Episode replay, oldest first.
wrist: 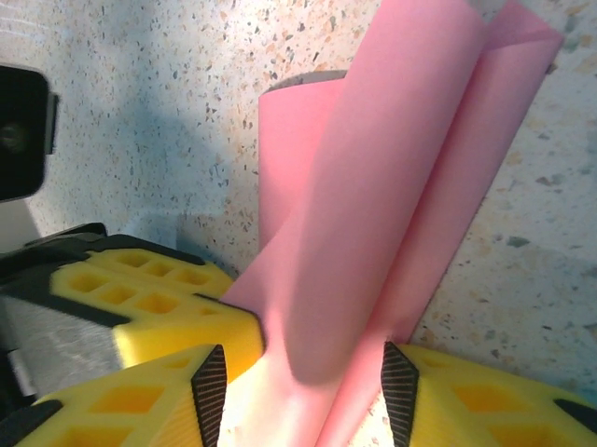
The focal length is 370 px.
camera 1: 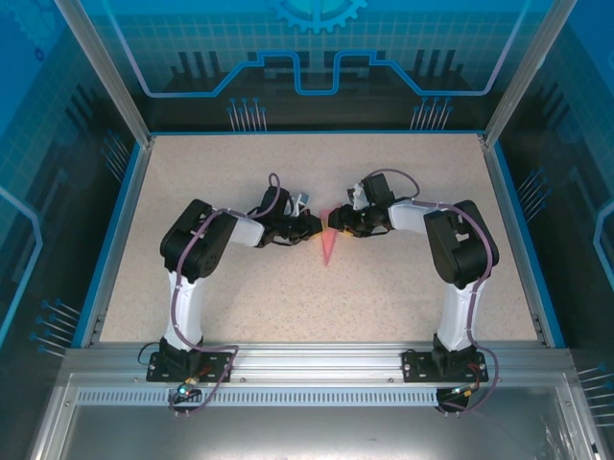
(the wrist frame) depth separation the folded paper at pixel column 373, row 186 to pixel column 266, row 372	3.4 centimeters
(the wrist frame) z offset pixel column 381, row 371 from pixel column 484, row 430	4.1 centimeters
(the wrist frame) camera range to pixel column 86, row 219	24.8 centimeters
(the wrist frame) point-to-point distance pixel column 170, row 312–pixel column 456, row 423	7.6 centimeters
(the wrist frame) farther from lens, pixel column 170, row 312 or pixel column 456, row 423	pixel column 170, row 312
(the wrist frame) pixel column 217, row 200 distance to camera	14.0 centimeters
